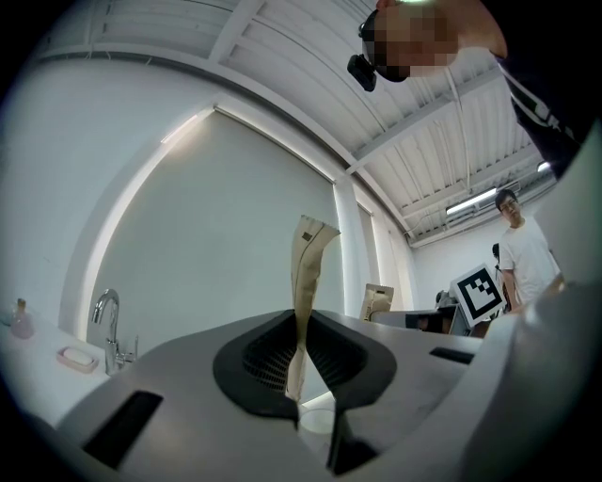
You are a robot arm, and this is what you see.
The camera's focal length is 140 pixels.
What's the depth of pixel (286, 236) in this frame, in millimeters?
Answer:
1021mm from the camera.
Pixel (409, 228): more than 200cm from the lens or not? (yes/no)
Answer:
Yes
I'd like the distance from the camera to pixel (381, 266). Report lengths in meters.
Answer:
Maybe 2.004m.
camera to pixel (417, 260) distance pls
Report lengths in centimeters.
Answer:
Estimated at 319.6cm.
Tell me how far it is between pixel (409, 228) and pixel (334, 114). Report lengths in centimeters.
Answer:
The distance is about 298.2cm.
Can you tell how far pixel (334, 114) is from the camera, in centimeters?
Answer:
It's about 128.1cm away.
